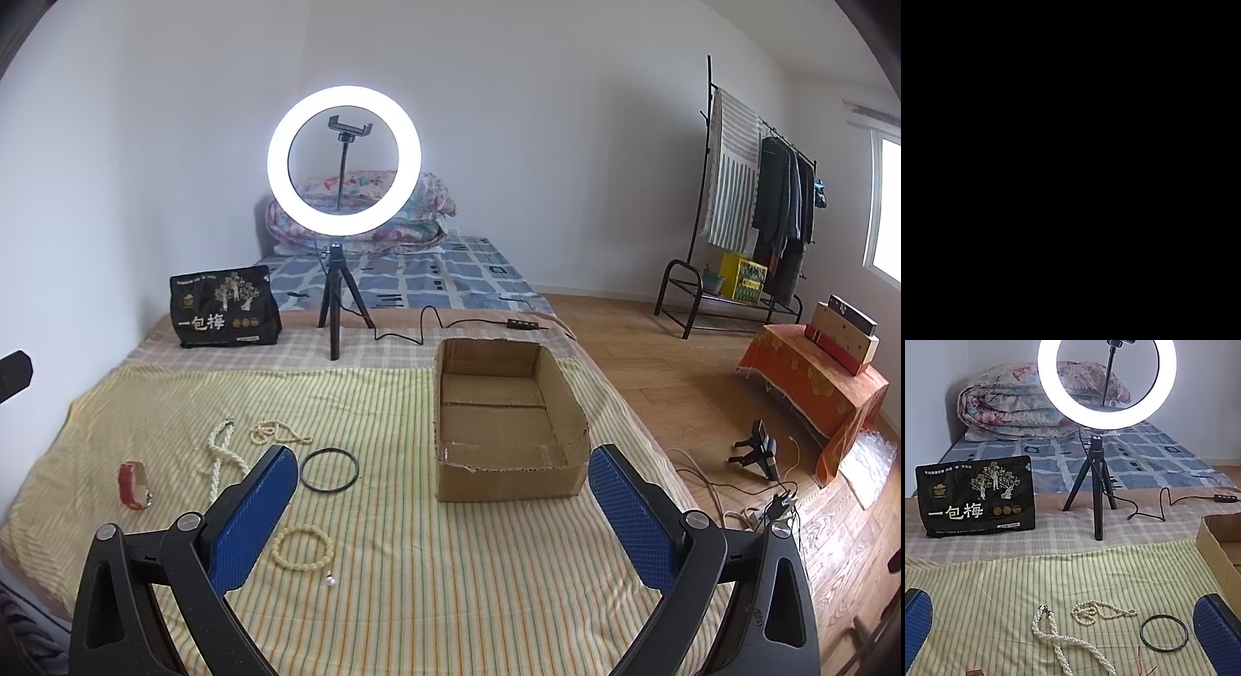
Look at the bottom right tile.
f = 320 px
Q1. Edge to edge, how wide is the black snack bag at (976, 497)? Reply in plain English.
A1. The true width of the black snack bag at (976, 497) is 14.8 cm.

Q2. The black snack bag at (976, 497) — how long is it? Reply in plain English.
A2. Measured along its longest side, the black snack bag at (976, 497) is about 23.7 cm.

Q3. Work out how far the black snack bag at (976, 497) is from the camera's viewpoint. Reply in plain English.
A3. The black snack bag at (976, 497) is at a depth of 61.5 cm.

